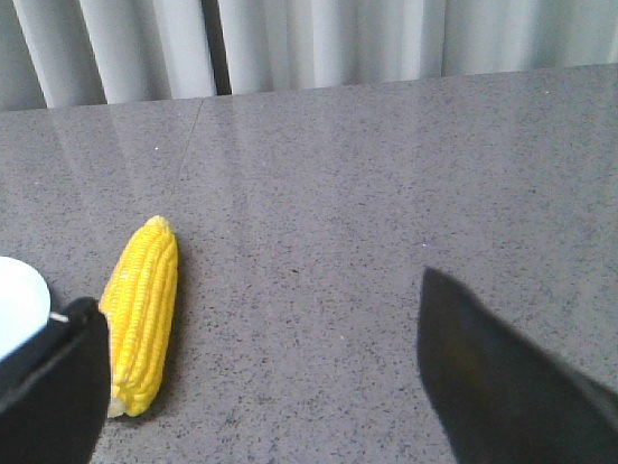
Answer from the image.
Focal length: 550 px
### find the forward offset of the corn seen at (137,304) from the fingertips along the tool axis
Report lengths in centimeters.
20.9 cm

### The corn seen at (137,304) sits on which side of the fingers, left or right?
Left

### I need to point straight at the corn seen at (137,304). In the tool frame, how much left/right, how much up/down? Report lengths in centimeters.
Left 8.2 cm; down 12.9 cm

